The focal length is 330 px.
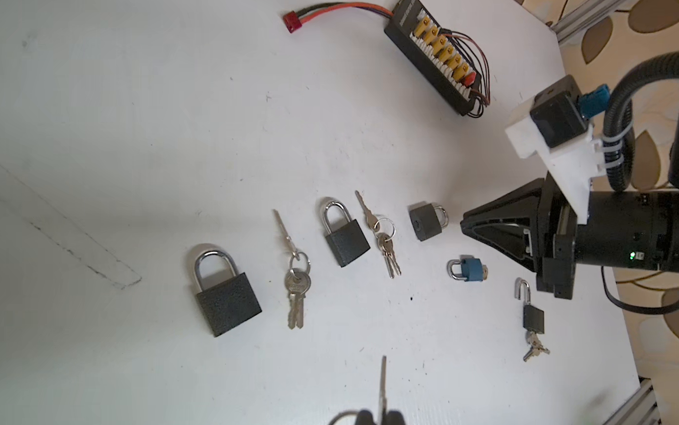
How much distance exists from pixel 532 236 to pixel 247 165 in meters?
0.233

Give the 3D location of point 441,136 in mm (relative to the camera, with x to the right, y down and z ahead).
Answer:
(127, -85, 395)

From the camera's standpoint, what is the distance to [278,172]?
27.4 centimetres

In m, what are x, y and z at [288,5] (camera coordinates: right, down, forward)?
(-0.043, -0.175, 0.327)

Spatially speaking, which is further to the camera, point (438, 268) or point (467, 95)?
point (467, 95)

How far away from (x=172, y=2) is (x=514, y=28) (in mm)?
569

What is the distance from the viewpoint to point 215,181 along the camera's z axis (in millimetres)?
248

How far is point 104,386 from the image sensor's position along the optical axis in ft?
0.616

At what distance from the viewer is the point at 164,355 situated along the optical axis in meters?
0.204

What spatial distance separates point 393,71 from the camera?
380 millimetres

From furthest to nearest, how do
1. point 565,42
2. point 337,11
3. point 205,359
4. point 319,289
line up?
point 565,42 > point 337,11 > point 319,289 > point 205,359

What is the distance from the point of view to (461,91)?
1.348ft

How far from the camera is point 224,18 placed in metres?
0.288

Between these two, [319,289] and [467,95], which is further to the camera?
[467,95]

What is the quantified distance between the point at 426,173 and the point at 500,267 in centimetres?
15.3

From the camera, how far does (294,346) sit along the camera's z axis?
0.241 meters

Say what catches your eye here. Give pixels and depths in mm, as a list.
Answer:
- key (384, 383): 267 mm
- big padlock (227, 298): 220 mm
- table (64, 102): 220 mm

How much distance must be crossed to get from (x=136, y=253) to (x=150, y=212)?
1.01 inches
